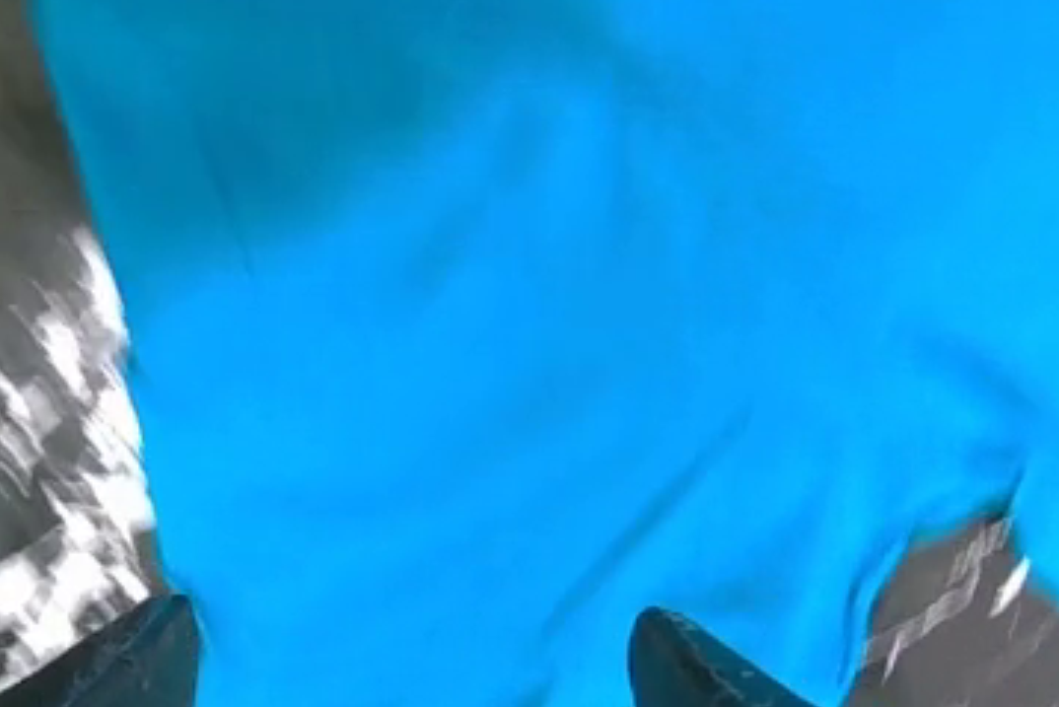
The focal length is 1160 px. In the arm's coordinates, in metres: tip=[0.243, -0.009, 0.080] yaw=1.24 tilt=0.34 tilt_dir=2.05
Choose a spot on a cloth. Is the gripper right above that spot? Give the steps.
Cloth: pixel (655, 181)
Where the gripper would land: (324, 367)
Offset right in the image ≈ 0.057 m
Offset up in the image ≈ 0.030 m
Image right, in the arm's axes = (cos(yaw), sin(yaw)) = (cos(1.24), sin(1.24)) = (0.325, 0.946)
Image up, in the arm's axes = (-sin(yaw), cos(yaw)) = (-0.946, 0.325)
Move = offset right · image right + offset up · image up = 0.057 · (0.325, 0.946) + 0.030 · (-0.946, 0.325) = (-0.010, 0.064) m
Target = tip + move = (0.243, -0.009) + (-0.010, 0.064) = (0.233, 0.055) m
Distance to move = √((-0.010)² + 0.064²) = 0.065 m
Lined up (within 0.02 m)? 0.065 ≥ 0.02, so no
